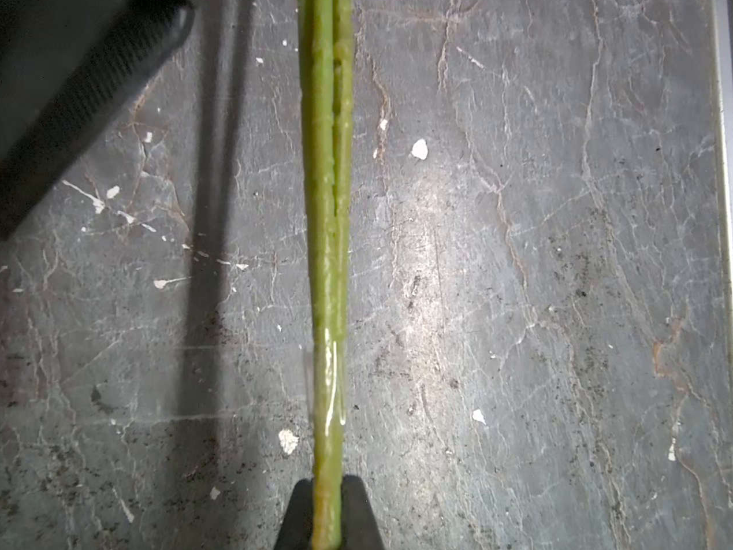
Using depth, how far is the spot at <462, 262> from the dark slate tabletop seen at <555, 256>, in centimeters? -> 4.2
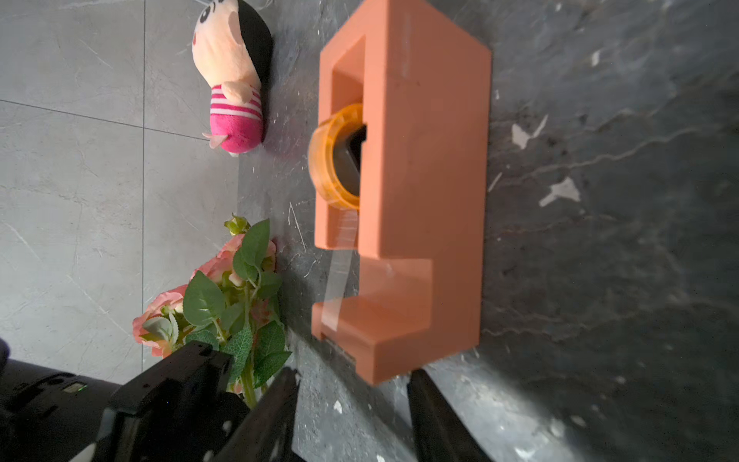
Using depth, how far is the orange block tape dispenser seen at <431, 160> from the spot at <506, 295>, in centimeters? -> 5.7
